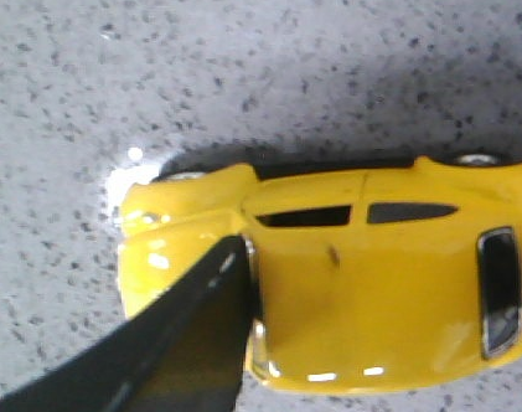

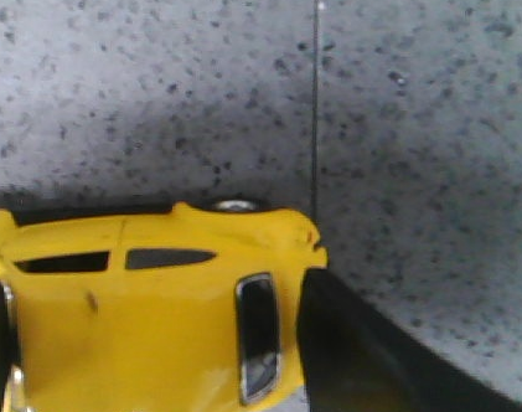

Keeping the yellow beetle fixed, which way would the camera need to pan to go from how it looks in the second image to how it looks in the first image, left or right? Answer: left
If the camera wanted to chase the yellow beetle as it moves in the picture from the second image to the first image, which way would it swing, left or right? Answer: right
